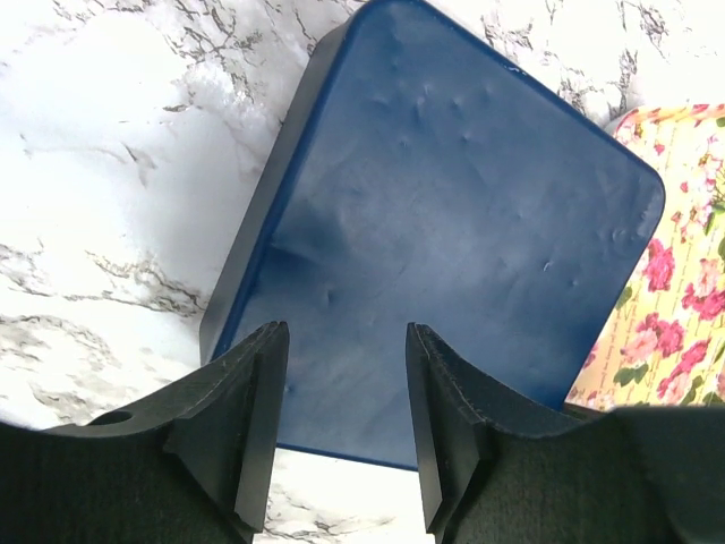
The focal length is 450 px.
Is the tool tip left of the floral cloth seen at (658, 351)? Reply YES or NO.
Answer: YES
Going 5.4 cm along the direction the fingers point: short of the floral cloth still? Reply YES or NO.
Answer: YES
